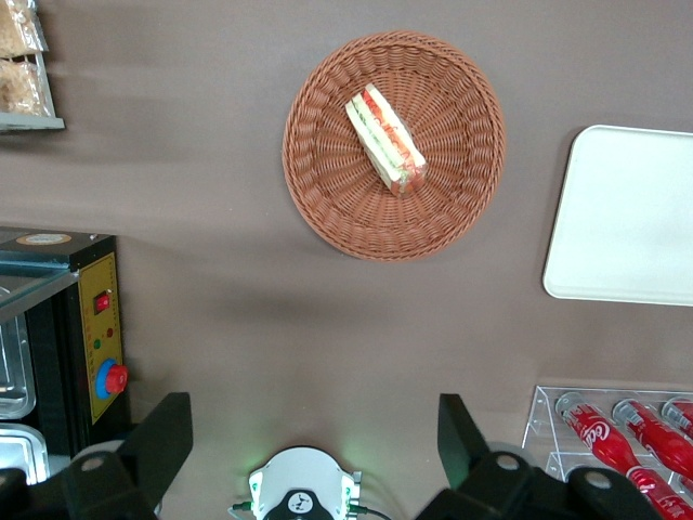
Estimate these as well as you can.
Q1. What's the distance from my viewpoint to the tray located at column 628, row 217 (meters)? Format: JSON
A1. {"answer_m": 0.646}

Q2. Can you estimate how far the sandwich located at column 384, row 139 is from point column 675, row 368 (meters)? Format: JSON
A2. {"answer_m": 0.663}

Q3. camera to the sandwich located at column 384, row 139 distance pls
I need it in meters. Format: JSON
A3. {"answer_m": 0.505}

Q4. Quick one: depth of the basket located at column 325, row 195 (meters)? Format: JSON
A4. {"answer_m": 0.604}

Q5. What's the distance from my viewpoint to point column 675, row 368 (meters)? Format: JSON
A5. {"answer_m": 0.731}

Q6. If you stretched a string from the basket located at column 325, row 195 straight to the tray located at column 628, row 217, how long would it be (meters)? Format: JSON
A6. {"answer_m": 0.470}

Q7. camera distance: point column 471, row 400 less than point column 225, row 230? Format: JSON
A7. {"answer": false}

